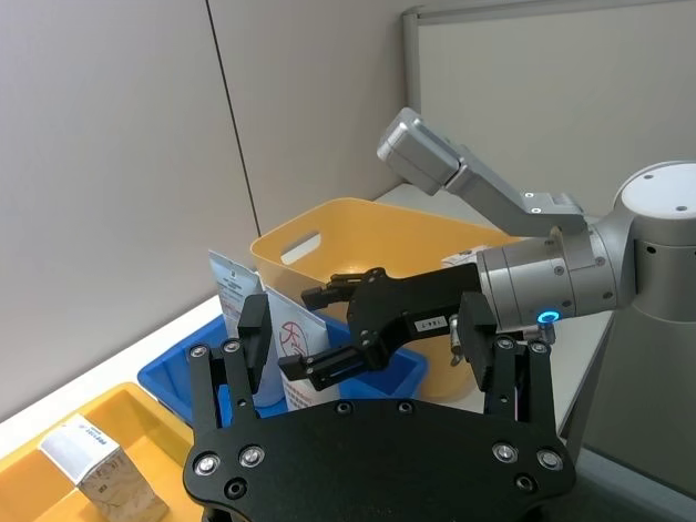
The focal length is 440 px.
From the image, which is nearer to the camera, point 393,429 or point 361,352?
point 393,429

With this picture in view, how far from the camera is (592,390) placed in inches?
40.93

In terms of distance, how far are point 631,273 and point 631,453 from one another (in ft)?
3.610

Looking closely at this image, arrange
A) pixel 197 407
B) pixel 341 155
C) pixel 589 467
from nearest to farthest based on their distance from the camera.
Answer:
1. pixel 197 407
2. pixel 341 155
3. pixel 589 467

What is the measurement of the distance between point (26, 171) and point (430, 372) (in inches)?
17.35

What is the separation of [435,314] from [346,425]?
162 millimetres

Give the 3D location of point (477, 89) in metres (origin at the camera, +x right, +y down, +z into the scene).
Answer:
(0.257, -0.342, 0.862)

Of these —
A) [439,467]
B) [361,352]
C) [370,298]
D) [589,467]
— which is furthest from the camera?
[589,467]

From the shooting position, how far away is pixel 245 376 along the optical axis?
5.83 inches

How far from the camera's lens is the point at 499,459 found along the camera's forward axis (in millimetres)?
111

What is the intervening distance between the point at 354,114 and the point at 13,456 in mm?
713

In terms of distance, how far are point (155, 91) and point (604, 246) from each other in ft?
1.590

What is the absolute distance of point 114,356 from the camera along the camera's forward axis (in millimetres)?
566

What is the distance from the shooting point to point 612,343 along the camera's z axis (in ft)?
3.124

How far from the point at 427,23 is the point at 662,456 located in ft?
3.642

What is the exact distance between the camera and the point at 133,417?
429mm

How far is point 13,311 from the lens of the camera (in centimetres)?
45.1

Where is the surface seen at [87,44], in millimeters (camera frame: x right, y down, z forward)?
(-259, -214, 427)

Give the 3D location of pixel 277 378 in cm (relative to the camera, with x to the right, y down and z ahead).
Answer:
(-7.4, 12.4, 46.0)

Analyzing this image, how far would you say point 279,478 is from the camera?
10.7 cm

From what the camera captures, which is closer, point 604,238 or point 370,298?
point 604,238

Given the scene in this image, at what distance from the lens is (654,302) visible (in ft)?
0.816

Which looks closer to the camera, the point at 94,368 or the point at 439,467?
the point at 439,467
